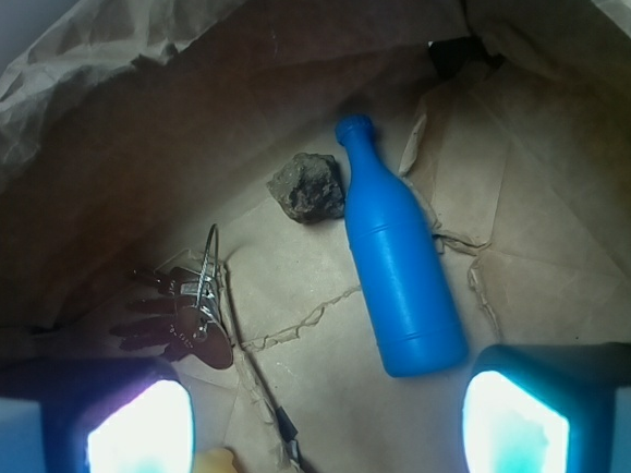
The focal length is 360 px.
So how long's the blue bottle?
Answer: 107 mm
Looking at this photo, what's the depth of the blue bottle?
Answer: 133 mm
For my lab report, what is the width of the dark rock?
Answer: 30 mm
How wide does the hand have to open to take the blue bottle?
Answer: 31 mm
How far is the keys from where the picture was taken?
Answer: 171 mm
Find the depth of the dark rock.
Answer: 144 mm
